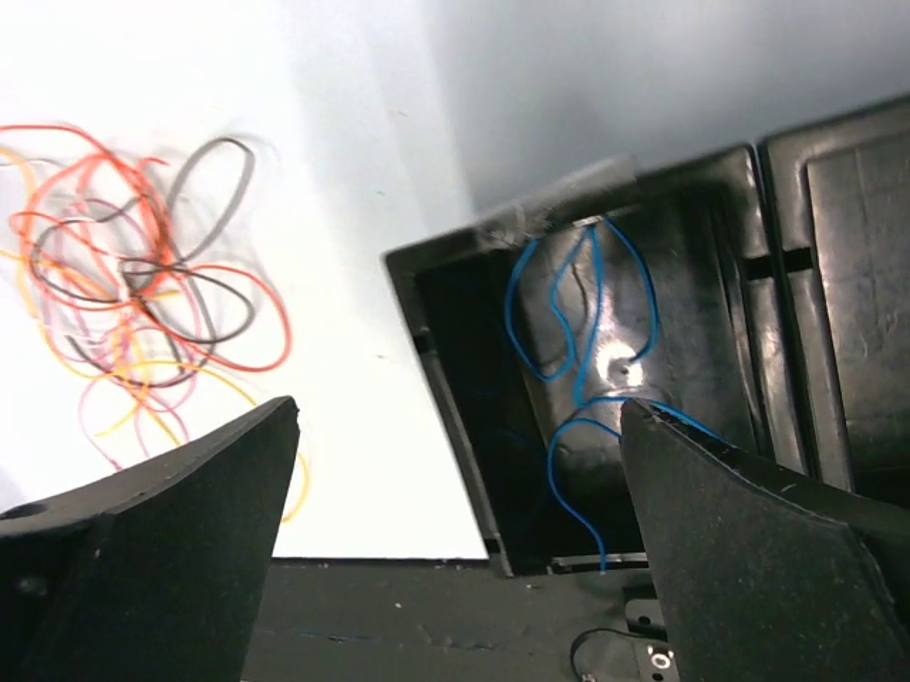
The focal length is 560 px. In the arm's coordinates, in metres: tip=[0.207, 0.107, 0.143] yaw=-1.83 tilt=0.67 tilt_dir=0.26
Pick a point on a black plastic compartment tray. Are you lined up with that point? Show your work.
Black plastic compartment tray: at (693, 219)
Where the gripper would land if lowered vertically: (558, 301)
Gap right in the picture ≈ 0.054 m
Gap up in the picture ≈ 0.040 m
Picture right, in the arm's axes = (cos(yaw), sin(yaw)) = (cos(-1.83), sin(-1.83)) = (-0.256, -0.967)
Picture up, in the arm's axes = (-sin(yaw), cos(yaw)) = (0.967, -0.256)
Move = gap right × picture right + gap up × picture up = 0.054 × (-0.256, -0.967) + 0.040 × (0.967, -0.256) = (0.025, -0.062) m
Goal = tip + move = (0.207, 0.107) + (0.025, -0.062) = (0.232, 0.045) m
Length of the move = √(0.025² + (-0.062)²) = 0.067 m
Lined up (within 0.02 m)? 0.067 ≥ 0.02, so no
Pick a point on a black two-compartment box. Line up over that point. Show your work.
Black two-compartment box: at (762, 323)
Where the gripper would land if lowered vertically: (558, 301)
Gap right in the picture ≈ 0.076 m
Gap up in the picture ≈ 0.018 m, after correcting for the viewing angle (in raw pixels, the point is below the landing spot)
Picture right, in the arm's axes = (cos(yaw), sin(yaw)) = (cos(-1.83), sin(-1.83)) = (-0.256, -0.967)
Picture up, in the arm's axes = (-sin(yaw), cos(yaw)) = (0.967, -0.256)
Move = gap right × picture right + gap up × picture up = 0.076 × (-0.256, -0.967) + 0.018 × (0.967, -0.256) = (-0.002, -0.078) m
Goal = tip + move = (0.207, 0.107) + (-0.002, -0.078) = (0.205, 0.029) m
Length of the move = √((-0.002)² + (-0.078)²) = 0.078 m
Lined up already (within 0.02 m)? 0.078 ≥ 0.02, so no
